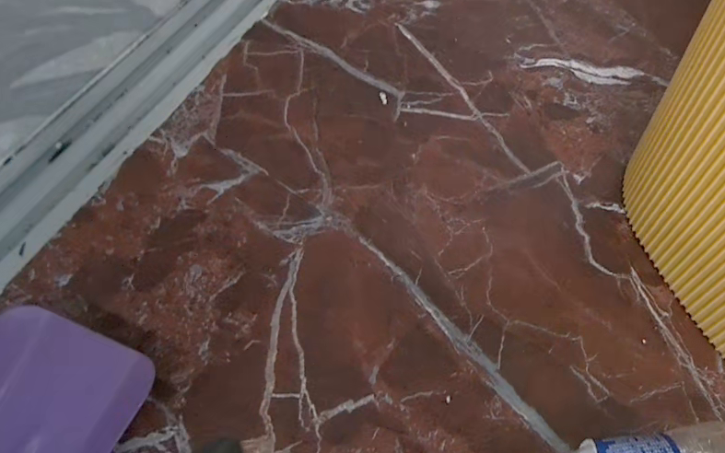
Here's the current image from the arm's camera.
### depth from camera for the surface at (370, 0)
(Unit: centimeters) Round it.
45

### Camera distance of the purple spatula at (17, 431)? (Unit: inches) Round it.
13

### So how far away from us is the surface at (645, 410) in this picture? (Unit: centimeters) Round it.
33

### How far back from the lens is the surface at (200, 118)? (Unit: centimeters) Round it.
40

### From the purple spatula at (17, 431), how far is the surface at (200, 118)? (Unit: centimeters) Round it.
16

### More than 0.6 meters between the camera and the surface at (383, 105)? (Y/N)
N

